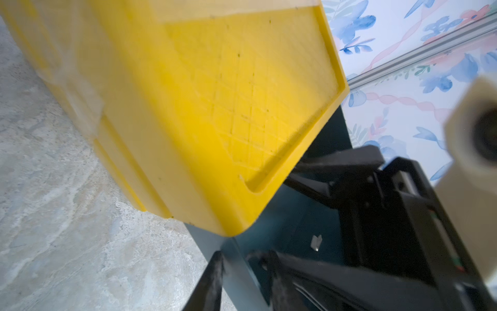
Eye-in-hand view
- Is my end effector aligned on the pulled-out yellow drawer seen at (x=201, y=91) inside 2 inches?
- nope
